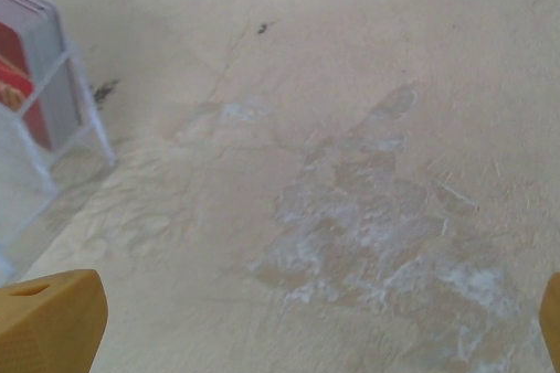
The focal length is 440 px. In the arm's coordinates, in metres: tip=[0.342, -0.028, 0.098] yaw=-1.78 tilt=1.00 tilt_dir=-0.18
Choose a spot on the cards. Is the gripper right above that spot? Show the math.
Cards: pixel (2, 62)
Spot straight below the gripper: (334, 336)
Gap right in the picture ≈ -0.120 m
Gap up in the picture ≈ 0.086 m
Picture right, in the arm's axes = (cos(yaw), sin(yaw)) = (cos(-1.78), sin(-1.78)) = (-0.208, -0.978)
Picture up, in the arm's axes = (-sin(yaw), cos(yaw)) = (0.978, -0.208)
Move = gap right × picture right + gap up × picture up = -0.120 × (-0.208, -0.978) + 0.086 × (0.978, -0.208) = (0.109, 0.099) m
Target = tip + move = (0.342, -0.028) + (0.109, 0.099) = (0.451, 0.071) m
Length of the move = √(0.109² + 0.099²) = 0.147 m
Lined up (within 0.02 m)? 0.147 ≥ 0.02, so no
